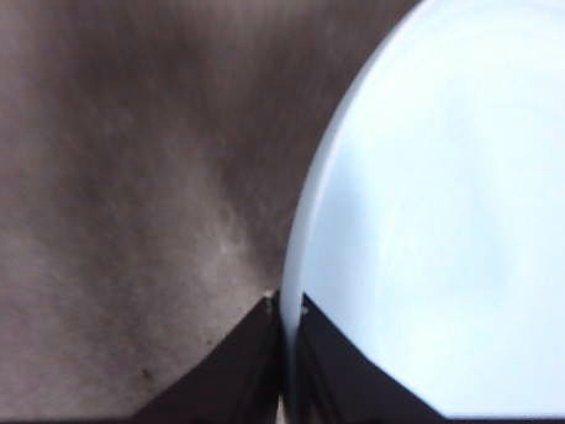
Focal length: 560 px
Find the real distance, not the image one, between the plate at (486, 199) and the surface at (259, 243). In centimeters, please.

Roughly 10.1 centimeters

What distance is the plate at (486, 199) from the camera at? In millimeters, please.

Roughly 185 millimeters

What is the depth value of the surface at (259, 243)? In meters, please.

Roughly 0.247 meters

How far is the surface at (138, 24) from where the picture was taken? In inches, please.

Roughly 9.8 inches

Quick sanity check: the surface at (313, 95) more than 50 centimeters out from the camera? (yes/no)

No

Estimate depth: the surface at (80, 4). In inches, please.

Roughly 9.7 inches

